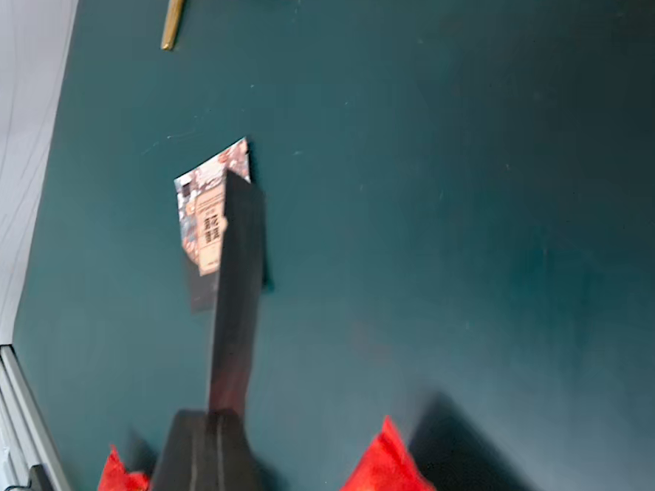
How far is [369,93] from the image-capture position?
249 millimetres

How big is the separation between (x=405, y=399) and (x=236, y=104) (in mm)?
186

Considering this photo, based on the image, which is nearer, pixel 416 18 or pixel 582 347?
pixel 582 347

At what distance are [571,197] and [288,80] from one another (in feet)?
0.498

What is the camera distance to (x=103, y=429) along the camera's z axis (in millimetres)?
394

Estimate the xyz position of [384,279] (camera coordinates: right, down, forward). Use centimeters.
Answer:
(2.2, 1.2, 23.9)

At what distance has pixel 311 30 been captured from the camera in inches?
10.83

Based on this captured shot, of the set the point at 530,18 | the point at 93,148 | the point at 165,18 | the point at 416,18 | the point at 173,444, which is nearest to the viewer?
the point at 173,444

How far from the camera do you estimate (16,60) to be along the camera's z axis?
0.522 m

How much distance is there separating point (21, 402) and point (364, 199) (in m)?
0.492

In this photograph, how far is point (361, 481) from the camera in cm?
21.4

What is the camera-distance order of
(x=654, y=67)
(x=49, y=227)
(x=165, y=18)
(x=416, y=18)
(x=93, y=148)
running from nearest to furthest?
(x=654, y=67)
(x=416, y=18)
(x=165, y=18)
(x=93, y=148)
(x=49, y=227)

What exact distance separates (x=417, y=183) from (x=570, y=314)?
69 mm

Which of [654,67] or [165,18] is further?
[165,18]

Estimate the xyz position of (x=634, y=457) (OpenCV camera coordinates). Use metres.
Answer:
(0.085, 0.055, 0.186)

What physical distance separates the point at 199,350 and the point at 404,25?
0.213 m

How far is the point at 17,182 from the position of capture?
22.14 inches

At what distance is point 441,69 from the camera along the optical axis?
0.744ft

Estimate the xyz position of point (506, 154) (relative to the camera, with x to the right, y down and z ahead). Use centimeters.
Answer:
(6.4, -3.4, 20.9)

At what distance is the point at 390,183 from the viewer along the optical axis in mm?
240

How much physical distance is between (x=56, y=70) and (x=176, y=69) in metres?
0.310

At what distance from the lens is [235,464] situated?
3.19 inches

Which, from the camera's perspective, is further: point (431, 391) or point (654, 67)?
point (431, 391)
